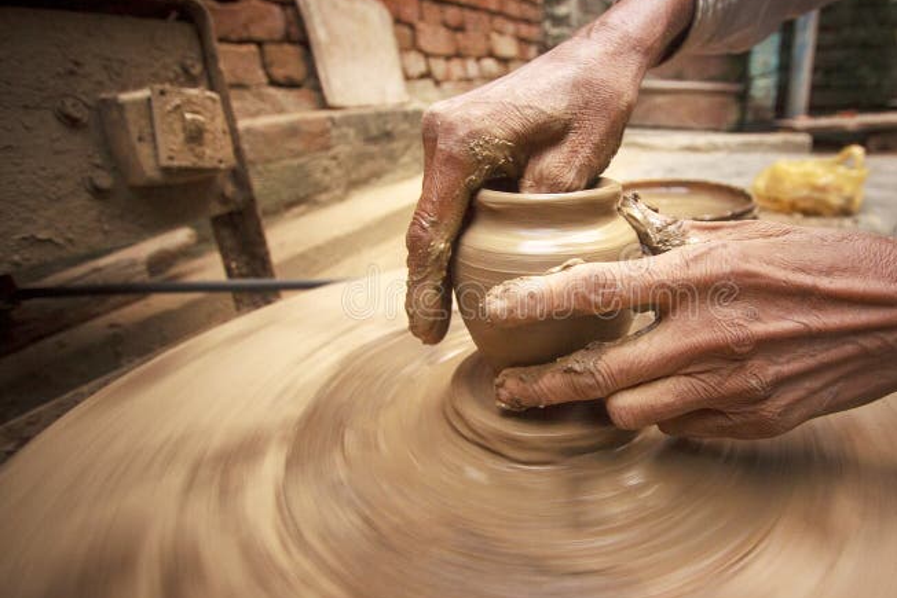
> Camera distance of the red brick at 248,21? Answer in a sentence.
Its depth is about 1.45 meters.
